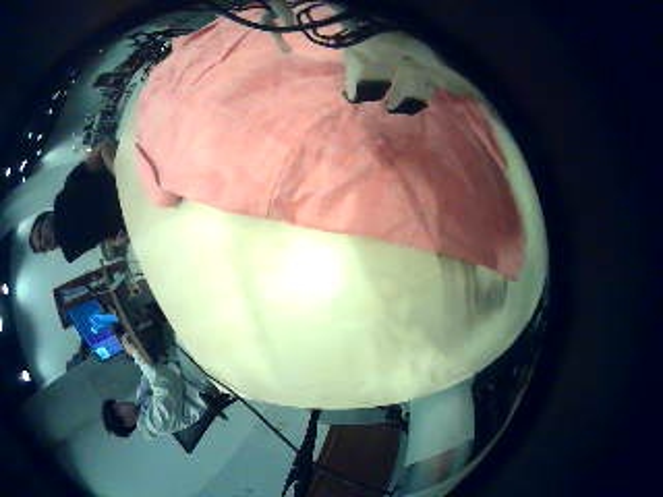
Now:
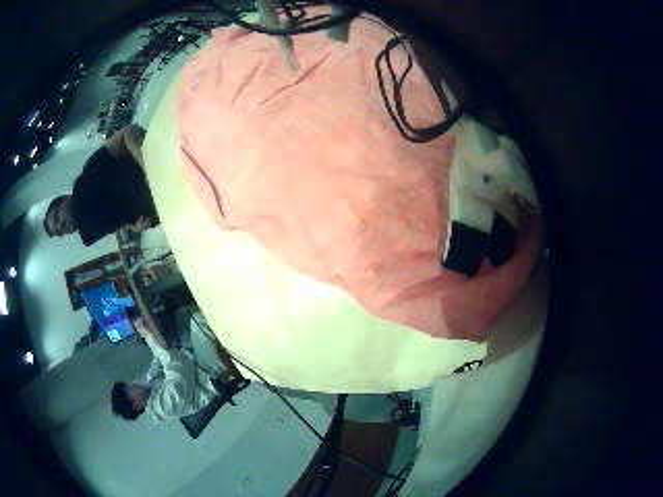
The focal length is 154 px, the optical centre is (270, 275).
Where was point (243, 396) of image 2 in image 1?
[234, 409]
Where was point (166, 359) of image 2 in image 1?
[152, 374]
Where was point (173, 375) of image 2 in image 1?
[159, 391]
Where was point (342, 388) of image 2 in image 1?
[312, 403]
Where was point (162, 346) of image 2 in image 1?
[147, 362]
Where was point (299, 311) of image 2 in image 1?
[247, 321]
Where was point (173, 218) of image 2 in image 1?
[136, 231]
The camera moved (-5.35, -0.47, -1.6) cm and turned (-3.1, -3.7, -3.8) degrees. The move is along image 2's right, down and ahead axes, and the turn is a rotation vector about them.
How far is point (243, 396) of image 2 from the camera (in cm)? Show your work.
In image 1: (234, 409)
Lens distortion: too large to triangulate
Estimated depth ~ 167.8 cm
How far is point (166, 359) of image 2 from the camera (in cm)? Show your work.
In image 1: (152, 374)
Lens distortion: too large to triangulate
Estimated depth ~ 71.3 cm
